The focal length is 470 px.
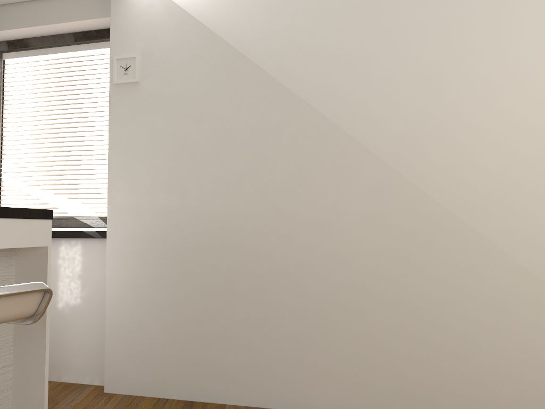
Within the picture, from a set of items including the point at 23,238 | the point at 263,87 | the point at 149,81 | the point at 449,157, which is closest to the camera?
the point at 23,238

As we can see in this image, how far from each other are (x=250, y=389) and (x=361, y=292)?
860 millimetres

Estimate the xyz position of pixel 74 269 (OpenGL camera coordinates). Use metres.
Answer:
(-1.35, -0.44, -3.21)

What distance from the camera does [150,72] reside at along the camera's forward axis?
3007 millimetres

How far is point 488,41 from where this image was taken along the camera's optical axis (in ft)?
8.25

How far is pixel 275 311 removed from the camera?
8.95 ft

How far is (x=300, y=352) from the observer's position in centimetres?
268

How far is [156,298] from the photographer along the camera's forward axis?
9.58ft

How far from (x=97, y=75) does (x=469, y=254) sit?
11764mm

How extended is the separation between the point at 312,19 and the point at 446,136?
3.37 feet

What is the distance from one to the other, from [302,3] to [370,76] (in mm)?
610

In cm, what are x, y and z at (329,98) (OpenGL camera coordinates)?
(33, 61, -271)

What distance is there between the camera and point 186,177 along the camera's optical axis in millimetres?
2910

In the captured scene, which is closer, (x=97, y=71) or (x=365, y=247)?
(x=365, y=247)

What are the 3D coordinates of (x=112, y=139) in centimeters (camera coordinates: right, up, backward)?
(-103, 42, -305)

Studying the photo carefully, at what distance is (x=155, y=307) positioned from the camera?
9.57 feet

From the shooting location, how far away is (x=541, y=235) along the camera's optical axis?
2.40 m

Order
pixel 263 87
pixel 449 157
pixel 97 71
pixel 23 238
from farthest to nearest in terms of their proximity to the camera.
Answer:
pixel 97 71 → pixel 263 87 → pixel 449 157 → pixel 23 238

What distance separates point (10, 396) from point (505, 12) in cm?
332

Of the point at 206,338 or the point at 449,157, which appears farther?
the point at 206,338

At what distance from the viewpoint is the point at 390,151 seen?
2.61 m

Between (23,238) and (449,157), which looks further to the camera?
(449,157)

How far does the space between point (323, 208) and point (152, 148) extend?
3.77ft
